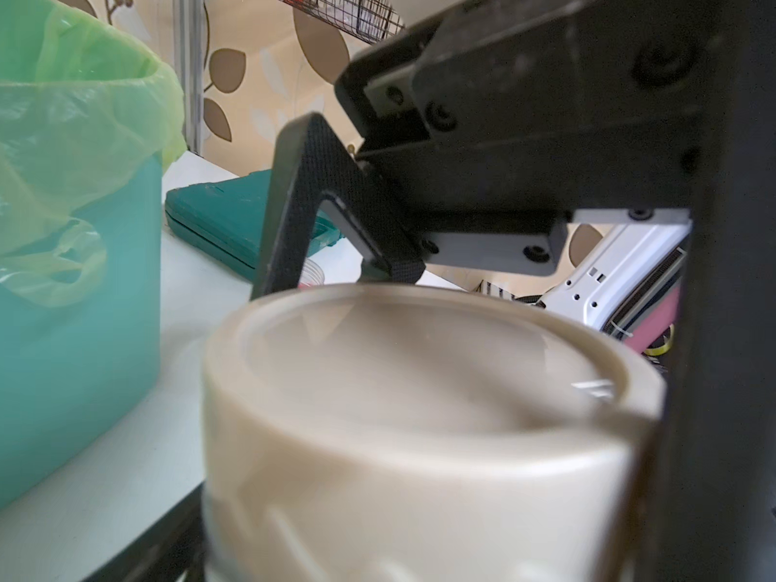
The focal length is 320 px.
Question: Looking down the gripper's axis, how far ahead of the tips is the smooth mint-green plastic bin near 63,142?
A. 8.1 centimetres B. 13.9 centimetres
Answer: A

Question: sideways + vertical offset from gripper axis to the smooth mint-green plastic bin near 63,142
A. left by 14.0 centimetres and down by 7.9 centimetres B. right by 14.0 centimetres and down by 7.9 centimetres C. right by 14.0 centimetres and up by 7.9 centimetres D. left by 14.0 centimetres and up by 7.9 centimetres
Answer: D

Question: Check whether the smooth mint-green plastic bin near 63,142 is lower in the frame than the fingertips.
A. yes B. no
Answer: B

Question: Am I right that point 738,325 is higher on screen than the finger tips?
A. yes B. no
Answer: A

